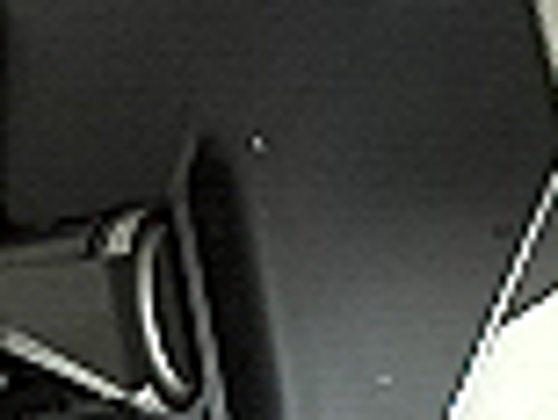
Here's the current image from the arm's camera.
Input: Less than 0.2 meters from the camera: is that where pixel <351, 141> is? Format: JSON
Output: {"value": false}
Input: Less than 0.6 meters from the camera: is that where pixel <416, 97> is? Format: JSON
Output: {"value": true}
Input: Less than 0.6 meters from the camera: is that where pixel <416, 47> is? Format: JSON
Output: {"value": true}
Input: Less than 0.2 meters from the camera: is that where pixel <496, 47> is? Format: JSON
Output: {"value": false}
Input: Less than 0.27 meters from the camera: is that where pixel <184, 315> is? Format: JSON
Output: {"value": false}
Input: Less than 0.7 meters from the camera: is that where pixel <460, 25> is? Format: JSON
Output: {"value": true}
